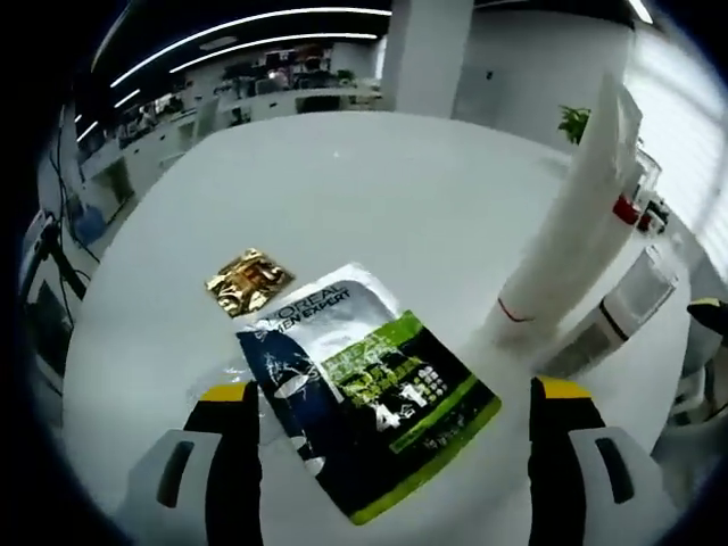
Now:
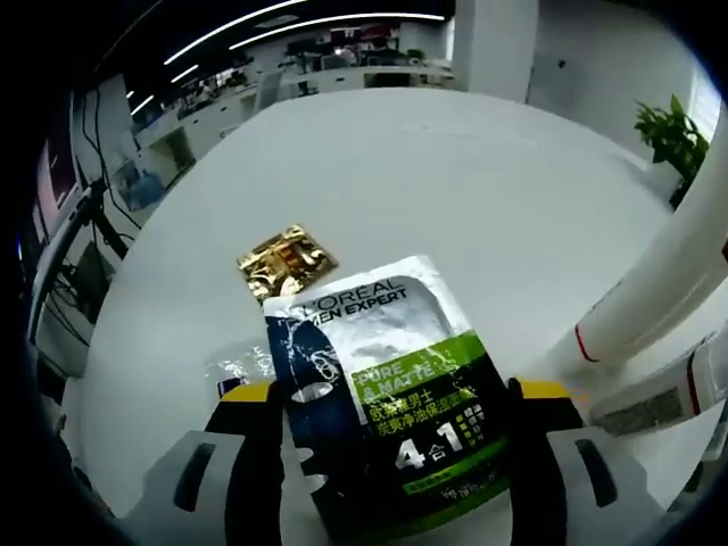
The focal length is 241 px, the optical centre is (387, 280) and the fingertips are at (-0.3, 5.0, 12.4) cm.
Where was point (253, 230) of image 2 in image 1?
[214, 255]
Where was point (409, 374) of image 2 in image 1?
[366, 354]
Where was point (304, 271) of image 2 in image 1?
[266, 285]
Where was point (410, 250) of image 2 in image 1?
[348, 259]
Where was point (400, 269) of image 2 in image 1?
[341, 275]
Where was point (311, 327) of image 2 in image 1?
[277, 334]
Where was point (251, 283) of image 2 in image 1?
[221, 301]
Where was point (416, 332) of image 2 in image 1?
[364, 321]
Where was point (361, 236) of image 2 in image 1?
[309, 251]
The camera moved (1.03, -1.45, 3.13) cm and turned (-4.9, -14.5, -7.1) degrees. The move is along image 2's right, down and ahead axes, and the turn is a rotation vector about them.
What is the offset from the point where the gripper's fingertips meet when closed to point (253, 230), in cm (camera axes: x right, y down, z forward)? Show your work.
Same point in image 1: (214, 255)
Lens distortion: too large to triangulate
Depth by eye ≈ 19.8 cm
Right of the camera ≈ -12.7 cm
Down from the camera ≈ -4.7 cm
Offset = (right, down, depth) − fingertips = (-12.7, -4.7, 19.8) − (-0.3, 5.0, 12.4) = (-12.4, -9.7, 7.4) cm
Between the fingers? no
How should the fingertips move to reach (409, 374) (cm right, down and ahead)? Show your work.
Same point in image 1: (366, 354)
Lens distortion: small
Without the rotation = (366, 354) rotated by (4.9, 14.5, 7.1) degrees = (419, 333)
Shift in y = 333 − 374 = -41 px
Pixels from centre = 333 − 280 = 53 px
Depth = (focal length × move down − pixels from centre × move ahead) ÷ shift = (241 × (-1.45) − 53 × 3.13) ÷ (-41) = (-349.45 − 165.89) ÷ (-41) = -515.34 ÷ (-41) = 12.6 cm
Right of the camera ≈ 1.2 cm
Down from the camera ≈ 5.2 cm
Offset = (right, down, depth) − fingertips = (1.2, 5.2, 12.6) − (-0.3, 5.0, 12.4) = (1.5, 0.2, 0.2) cm
Between the fingers? yes
